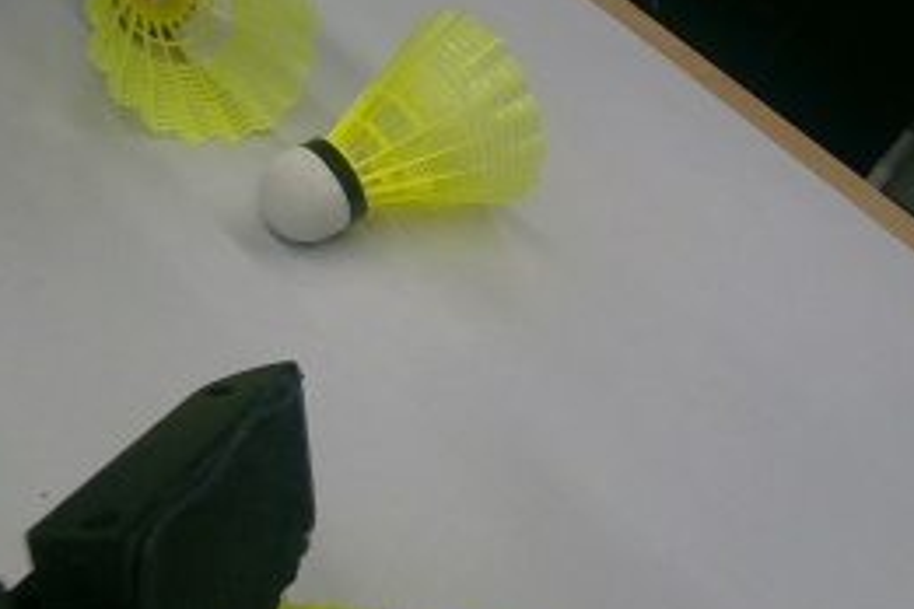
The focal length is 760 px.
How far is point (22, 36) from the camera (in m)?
0.240
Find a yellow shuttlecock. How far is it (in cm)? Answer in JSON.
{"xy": [201, 12], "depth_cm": 24.7}
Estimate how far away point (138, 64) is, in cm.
23.5
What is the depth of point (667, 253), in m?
0.303
